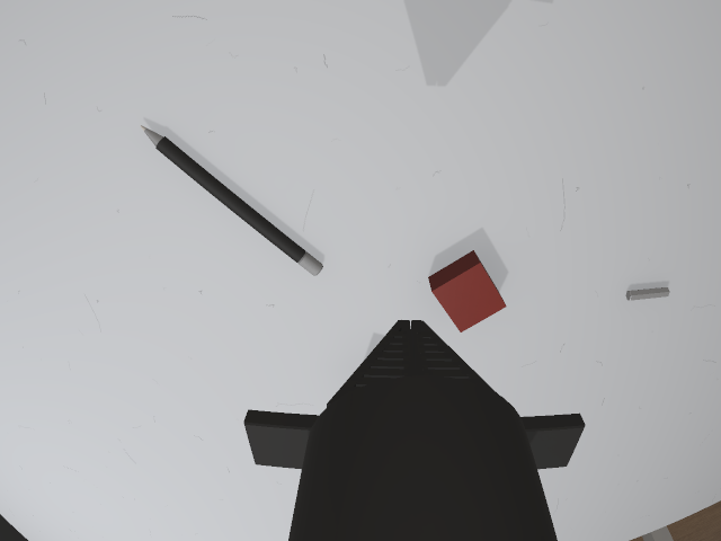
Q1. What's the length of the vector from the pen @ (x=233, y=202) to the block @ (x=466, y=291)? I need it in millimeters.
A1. About 152 mm apart.

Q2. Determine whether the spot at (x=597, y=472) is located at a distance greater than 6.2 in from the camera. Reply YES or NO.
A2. YES

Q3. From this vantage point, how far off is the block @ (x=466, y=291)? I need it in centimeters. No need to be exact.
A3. About 26 cm.

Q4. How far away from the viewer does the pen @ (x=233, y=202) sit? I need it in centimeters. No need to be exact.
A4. I'd estimate 25 cm.

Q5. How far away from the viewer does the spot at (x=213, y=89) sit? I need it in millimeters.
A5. The depth is 227 mm.

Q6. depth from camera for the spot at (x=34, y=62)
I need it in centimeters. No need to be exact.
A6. It's roughly 21 cm from the lens.

